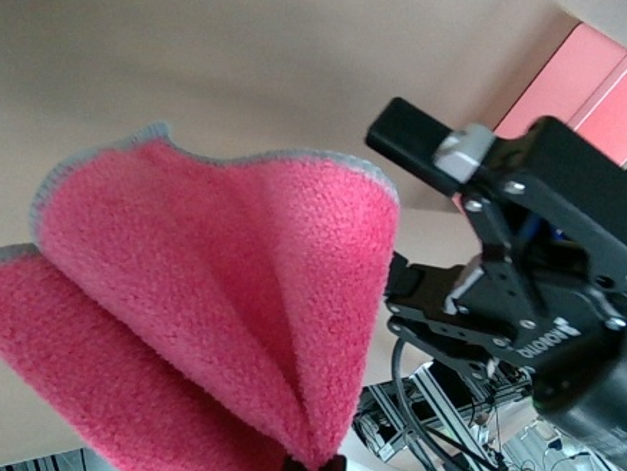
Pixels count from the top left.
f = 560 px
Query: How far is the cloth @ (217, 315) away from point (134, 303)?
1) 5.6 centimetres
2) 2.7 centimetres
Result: 2)
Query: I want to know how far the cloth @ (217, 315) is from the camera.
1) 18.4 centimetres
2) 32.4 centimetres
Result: 1)
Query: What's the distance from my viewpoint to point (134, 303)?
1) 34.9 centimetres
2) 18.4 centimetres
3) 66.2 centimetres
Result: 2)
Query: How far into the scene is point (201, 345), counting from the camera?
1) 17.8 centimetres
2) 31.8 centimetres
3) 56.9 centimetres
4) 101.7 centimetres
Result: 1)
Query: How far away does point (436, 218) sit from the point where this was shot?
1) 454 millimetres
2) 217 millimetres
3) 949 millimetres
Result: 3)
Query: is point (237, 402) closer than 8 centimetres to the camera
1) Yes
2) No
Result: 2)
